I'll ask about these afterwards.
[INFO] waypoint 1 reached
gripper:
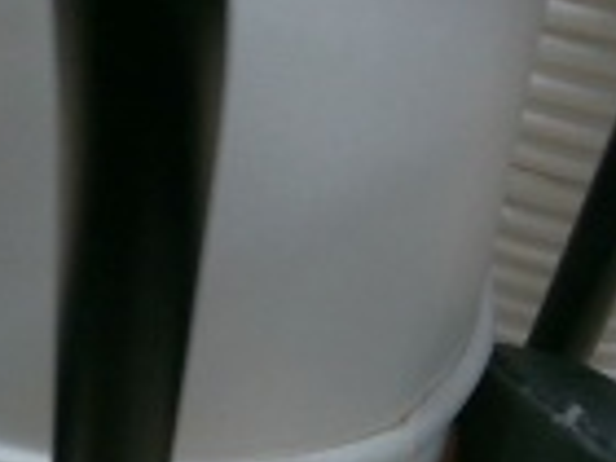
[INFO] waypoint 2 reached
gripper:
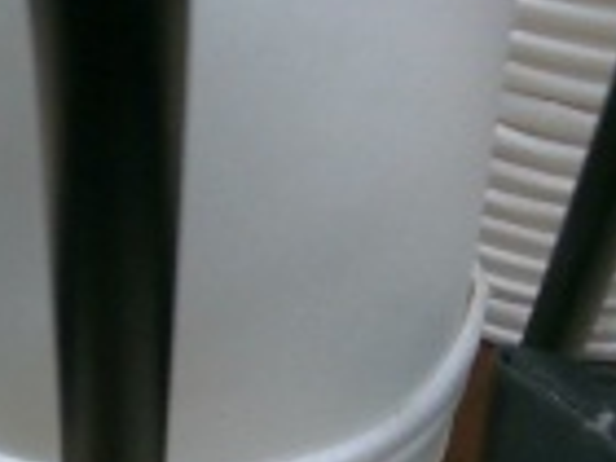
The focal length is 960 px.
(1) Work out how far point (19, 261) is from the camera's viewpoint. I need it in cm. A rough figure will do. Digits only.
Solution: 6
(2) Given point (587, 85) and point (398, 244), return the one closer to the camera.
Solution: point (398, 244)
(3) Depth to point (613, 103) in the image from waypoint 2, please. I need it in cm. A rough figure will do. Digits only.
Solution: 9
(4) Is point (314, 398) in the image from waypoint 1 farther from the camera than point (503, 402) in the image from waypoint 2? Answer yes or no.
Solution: no
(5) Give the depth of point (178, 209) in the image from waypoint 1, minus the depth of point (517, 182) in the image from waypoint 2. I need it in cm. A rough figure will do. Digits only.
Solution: -12
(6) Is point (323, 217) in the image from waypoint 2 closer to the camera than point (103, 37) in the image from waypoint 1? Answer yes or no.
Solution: no
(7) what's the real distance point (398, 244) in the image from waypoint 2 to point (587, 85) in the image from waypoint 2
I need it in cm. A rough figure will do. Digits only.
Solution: 8
